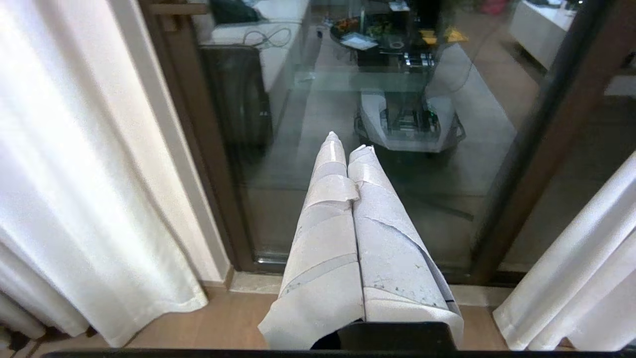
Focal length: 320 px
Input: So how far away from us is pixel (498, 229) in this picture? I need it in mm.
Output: 1071 mm
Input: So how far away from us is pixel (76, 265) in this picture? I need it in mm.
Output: 873 mm
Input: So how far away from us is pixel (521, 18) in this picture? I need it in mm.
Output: 664 mm
